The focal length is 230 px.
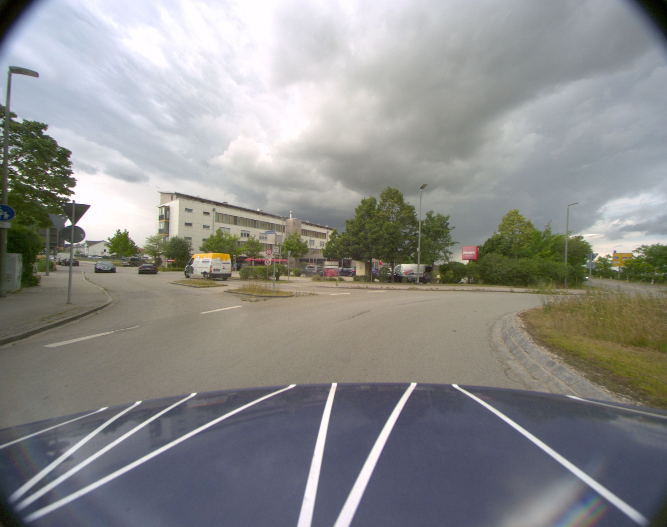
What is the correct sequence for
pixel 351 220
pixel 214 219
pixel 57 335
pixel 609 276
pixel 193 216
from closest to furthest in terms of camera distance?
pixel 57 335, pixel 351 220, pixel 193 216, pixel 214 219, pixel 609 276

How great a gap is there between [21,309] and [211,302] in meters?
5.32

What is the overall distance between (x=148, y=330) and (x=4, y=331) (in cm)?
278

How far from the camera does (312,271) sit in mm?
30816

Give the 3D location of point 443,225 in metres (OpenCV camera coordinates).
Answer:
(10.36, -3.85, 22.37)

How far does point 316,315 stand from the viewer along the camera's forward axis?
25.0 feet

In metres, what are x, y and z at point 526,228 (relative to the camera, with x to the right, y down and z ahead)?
(23.57, -4.58, 28.75)

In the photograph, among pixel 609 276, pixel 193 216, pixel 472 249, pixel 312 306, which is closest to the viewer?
pixel 312 306

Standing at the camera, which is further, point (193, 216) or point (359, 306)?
point (193, 216)

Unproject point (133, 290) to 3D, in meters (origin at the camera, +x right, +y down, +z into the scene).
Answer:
(-11.85, 1.41, 13.81)

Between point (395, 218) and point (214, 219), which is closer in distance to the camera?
point (395, 218)

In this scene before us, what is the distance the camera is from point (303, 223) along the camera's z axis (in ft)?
243

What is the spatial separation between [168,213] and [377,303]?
173 feet

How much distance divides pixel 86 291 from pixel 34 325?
337 inches

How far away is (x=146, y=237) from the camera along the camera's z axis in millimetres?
42328

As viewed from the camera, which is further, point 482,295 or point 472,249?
point 472,249

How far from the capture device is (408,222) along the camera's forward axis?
21.2 metres

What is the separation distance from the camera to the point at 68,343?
4873 mm

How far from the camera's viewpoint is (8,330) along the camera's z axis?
205 inches

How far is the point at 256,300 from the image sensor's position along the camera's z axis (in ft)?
32.6

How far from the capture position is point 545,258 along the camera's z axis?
24.6m

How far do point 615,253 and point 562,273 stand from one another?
69.2 metres

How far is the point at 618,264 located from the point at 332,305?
306 feet
